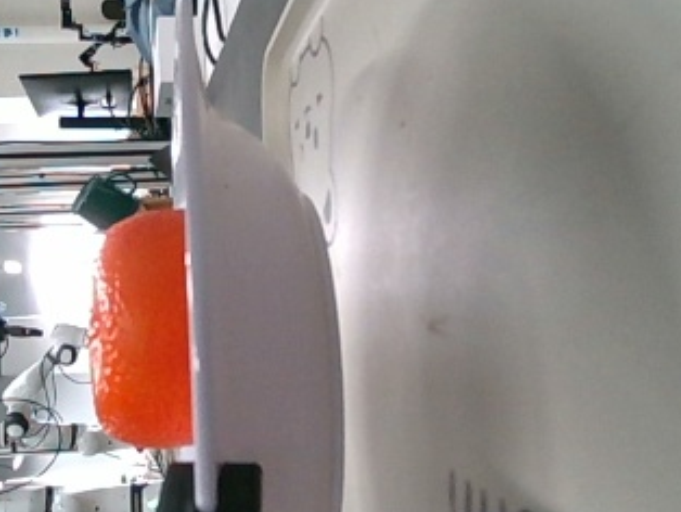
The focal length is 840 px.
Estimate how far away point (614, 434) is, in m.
0.14
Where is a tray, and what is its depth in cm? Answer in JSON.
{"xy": [549, 178], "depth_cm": 15.8}
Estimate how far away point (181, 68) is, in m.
0.18
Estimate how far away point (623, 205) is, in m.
0.14
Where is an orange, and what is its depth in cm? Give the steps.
Pixel: (144, 328)
Endpoints: (140, 211), (140, 448)
Apparent size = 448 - 211 = 237 px
Real size: about 5.7 cm
Depth = focal length * real size / apparent size = 840 * 5.7 / 237 = 20.2 cm
